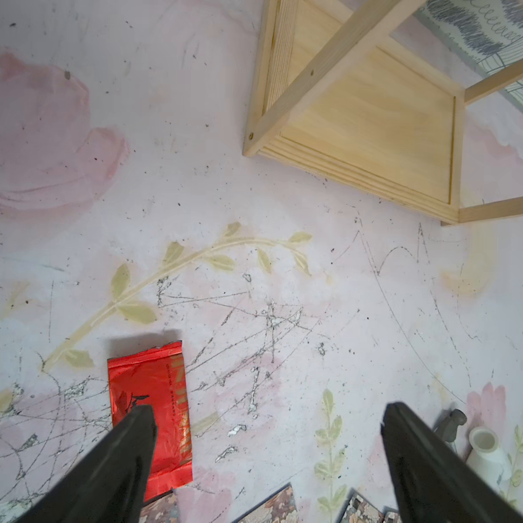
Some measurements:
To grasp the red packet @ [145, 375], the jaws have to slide left.
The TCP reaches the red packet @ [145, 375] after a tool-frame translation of 0.094 m to the left, 0.089 m down and 0.099 m forward.
